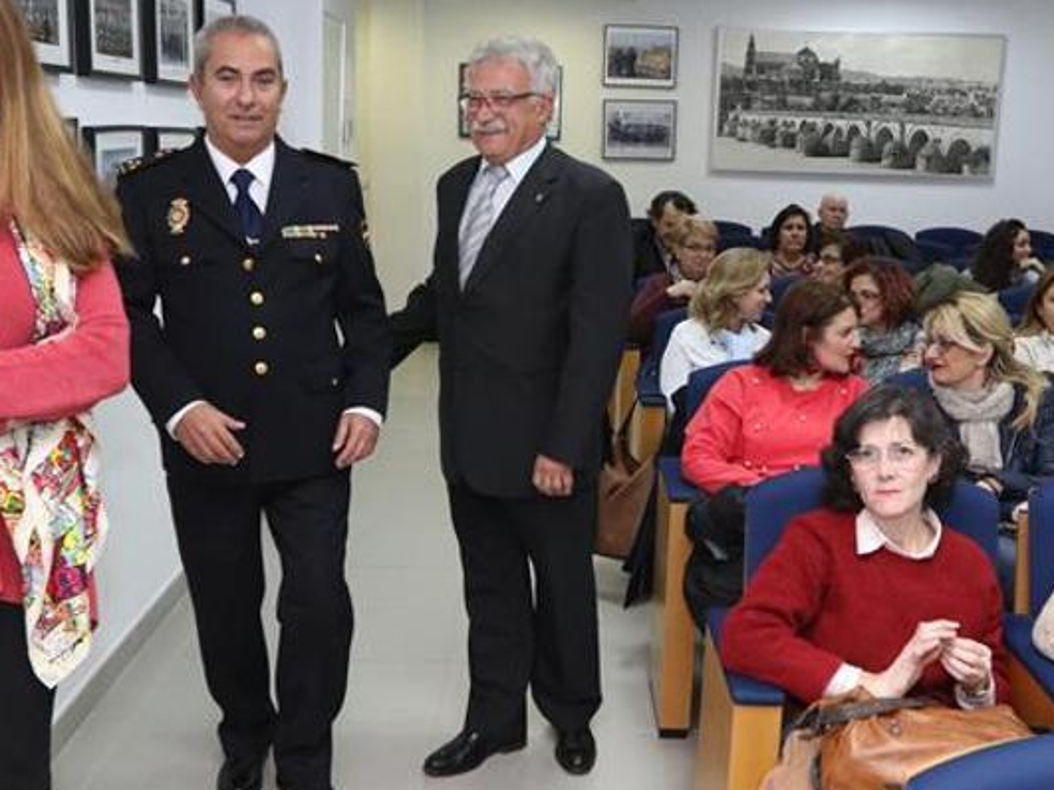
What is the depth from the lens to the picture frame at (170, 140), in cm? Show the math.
Opposite edges: (145, 134), (202, 134)
Real size across the view ≈ 17.4 cm
Size in pixels = 202 - 145 = 57 px
Focal length ≈ 1220 px
Distance = focal length · real size / size in pixels = 1220 · 17.4 / 57 = 372.4 cm
